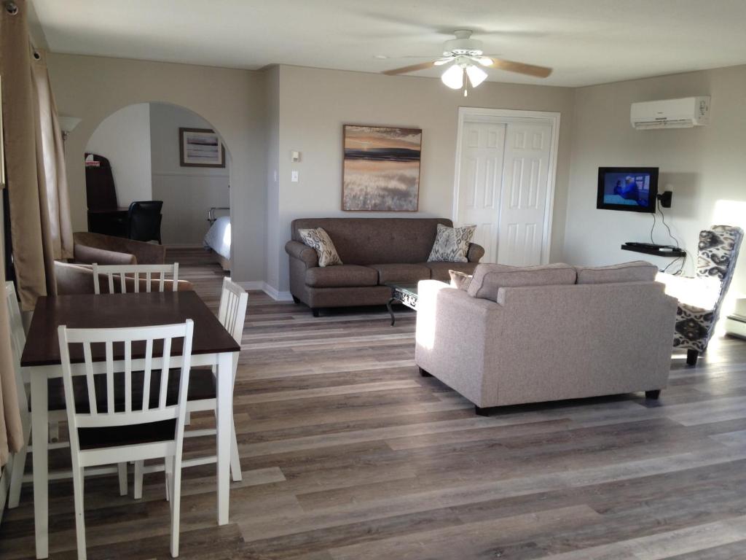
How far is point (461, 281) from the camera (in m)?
4.111
